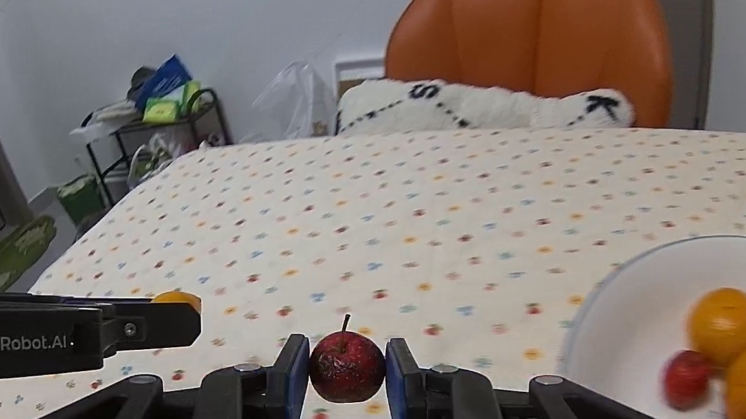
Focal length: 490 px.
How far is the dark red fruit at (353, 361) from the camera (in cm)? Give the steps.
Physical span ≈ 2.1 cm
Endpoints: (319, 393), (373, 343)
Span in pixels = √((373 - 319)² + (393 - 343)²) = 74 px
Distance from the camera = focal length · physical span / span in pixels = 490 · 2.1 / 74 = 13.9 cm
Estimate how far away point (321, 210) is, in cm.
37.3
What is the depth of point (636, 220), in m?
0.29
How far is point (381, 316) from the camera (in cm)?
26.3
